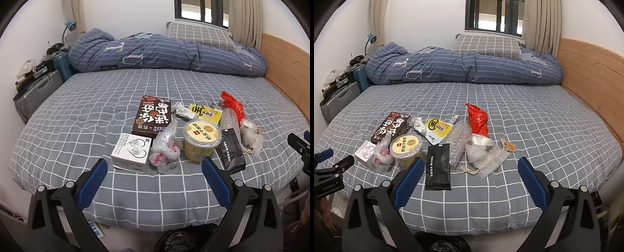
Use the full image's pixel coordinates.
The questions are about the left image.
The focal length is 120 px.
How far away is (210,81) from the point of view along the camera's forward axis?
0.651 m

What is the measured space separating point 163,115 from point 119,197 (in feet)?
0.721

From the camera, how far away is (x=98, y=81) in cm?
67.1

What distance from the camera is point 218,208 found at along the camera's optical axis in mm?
177

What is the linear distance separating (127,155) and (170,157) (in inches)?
3.29

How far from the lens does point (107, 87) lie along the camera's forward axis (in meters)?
0.579

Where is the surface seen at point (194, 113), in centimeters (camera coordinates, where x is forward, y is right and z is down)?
(34.3, 12.3, -4.1)

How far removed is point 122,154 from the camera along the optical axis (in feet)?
0.726

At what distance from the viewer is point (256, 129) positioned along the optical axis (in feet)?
0.837

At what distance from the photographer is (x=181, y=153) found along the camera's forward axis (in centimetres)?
27.6

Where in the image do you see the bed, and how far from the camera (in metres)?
(81, 108), 0.425 metres

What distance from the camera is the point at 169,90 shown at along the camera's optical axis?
0.518 meters

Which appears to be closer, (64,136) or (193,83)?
(64,136)

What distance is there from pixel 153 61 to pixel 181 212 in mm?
832

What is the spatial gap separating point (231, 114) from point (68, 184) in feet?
1.307

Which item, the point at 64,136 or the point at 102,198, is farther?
the point at 64,136

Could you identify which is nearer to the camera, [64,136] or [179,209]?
[179,209]

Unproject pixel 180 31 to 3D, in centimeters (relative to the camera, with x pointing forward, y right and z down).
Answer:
(78.7, 23.7, -85.6)
